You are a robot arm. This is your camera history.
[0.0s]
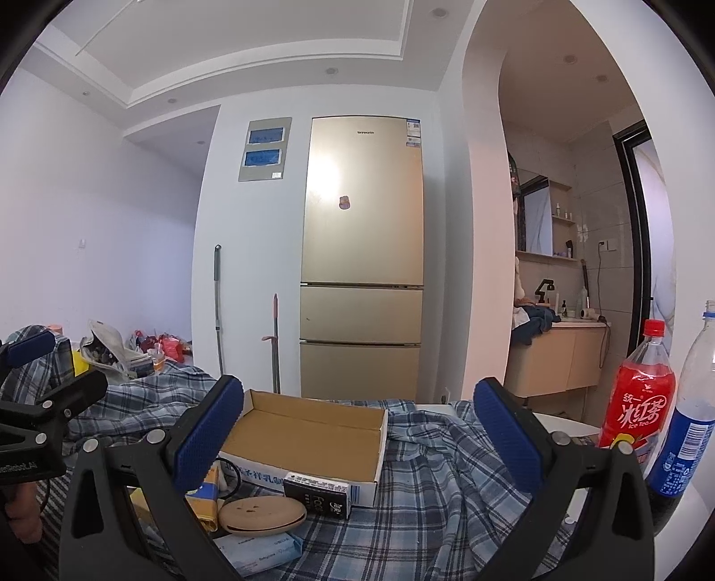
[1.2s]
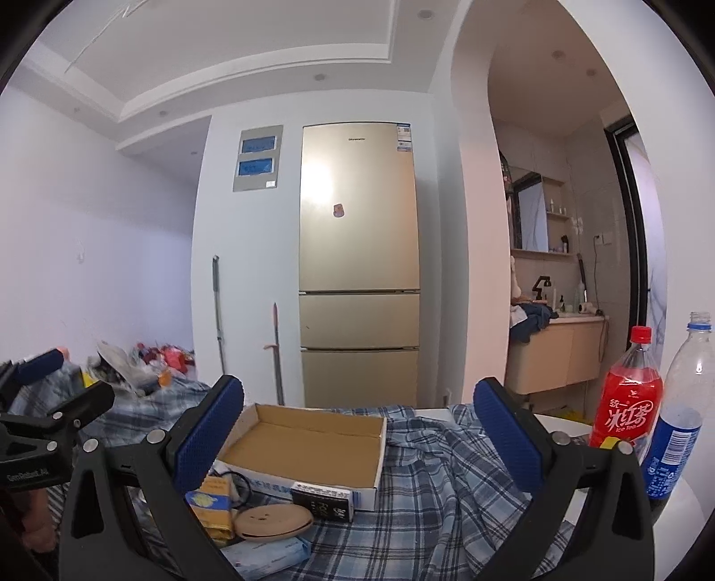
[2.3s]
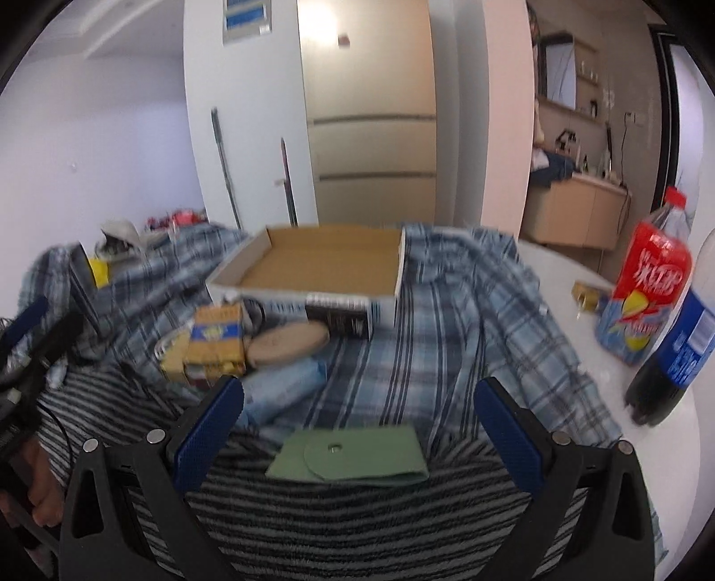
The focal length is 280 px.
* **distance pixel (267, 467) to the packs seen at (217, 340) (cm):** 13
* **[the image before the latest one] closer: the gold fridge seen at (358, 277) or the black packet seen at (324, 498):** black packet
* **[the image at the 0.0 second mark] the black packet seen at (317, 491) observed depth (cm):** 21
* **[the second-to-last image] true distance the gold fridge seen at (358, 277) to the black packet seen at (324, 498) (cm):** 100
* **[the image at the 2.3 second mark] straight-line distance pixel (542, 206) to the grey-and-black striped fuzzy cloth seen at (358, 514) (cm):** 150
